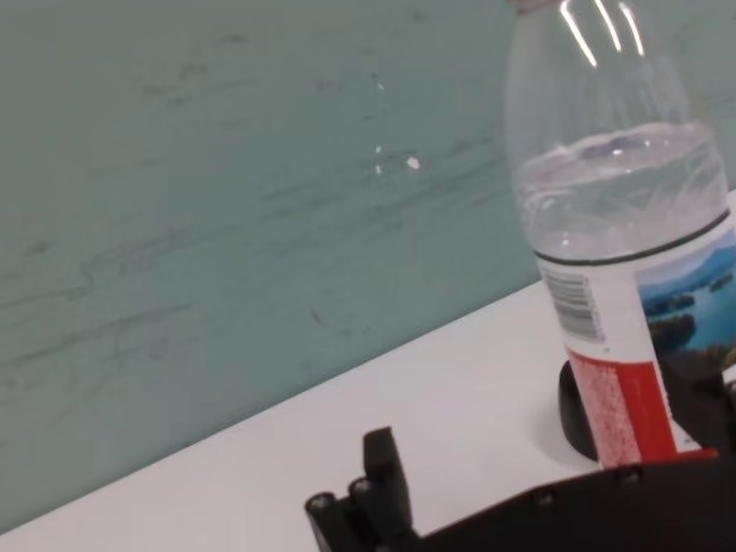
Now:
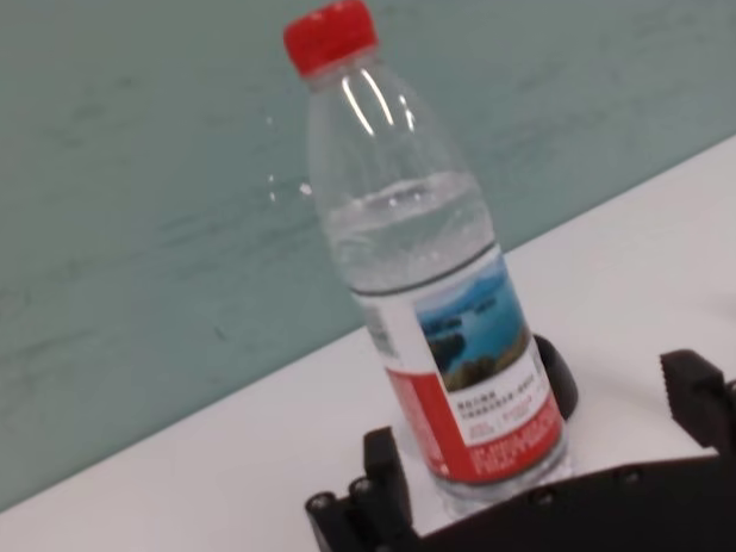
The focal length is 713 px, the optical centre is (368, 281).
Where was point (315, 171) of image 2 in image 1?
[510, 109]
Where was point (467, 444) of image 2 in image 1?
[679, 449]
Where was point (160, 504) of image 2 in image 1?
[262, 498]
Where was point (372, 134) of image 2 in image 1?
[594, 64]
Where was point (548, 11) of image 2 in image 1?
out of view
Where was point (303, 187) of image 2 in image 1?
[410, 161]
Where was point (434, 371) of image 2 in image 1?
[650, 359]
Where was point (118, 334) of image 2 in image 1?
[212, 313]
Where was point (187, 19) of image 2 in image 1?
out of view
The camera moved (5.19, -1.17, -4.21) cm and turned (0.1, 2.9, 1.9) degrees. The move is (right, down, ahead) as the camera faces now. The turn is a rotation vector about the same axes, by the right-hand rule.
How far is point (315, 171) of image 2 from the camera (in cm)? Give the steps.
Same point in image 1: (510, 109)
Lens distortion: small
Without the rotation = (510, 109) rotated by (-0.1, -2.9, -1.9) degrees = (467, 108)
Disparity in x = 467 - 315 = 152 px
Pixels from centre = 467 - 368 = 99 px
Depth = (focal length × move right - pixels from centre × move ahead) / disparity = (713 × 5.19 - 99 × (-4.21)) / 152 = (3700.47 - (-416.79)) / 152 = 4117.26 / 152 = 27.1 cm
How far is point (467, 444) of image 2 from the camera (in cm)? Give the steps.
Same point in image 1: (679, 449)
Lens distortion: small
Without the rotation = (679, 449) rotated by (-0.1, -2.9, -1.9) degrees = (642, 437)
Disparity in x = 642 - 467 = 175 px
Pixels from centre = 642 - 368 = 274 px
Depth = (focal length × move right - pixels from centre × move ahead) / disparity = (713 × 5.19 - 274 × (-4.21)) / 175 = (3700.47 - (-1153.54)) / 175 = 4854.01 / 175 = 27.7 cm
